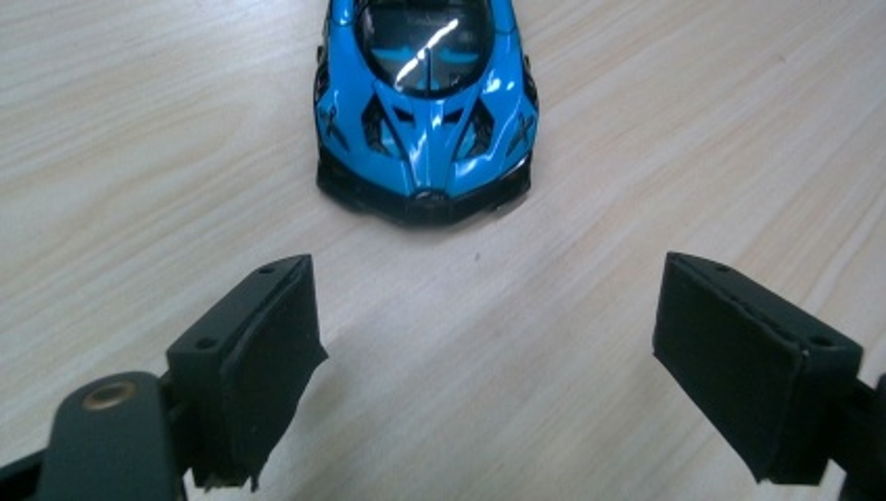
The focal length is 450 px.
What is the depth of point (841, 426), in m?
0.061
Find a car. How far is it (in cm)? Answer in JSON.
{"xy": [423, 103], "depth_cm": 13.4}
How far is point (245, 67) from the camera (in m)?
0.161
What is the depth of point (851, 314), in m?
0.143
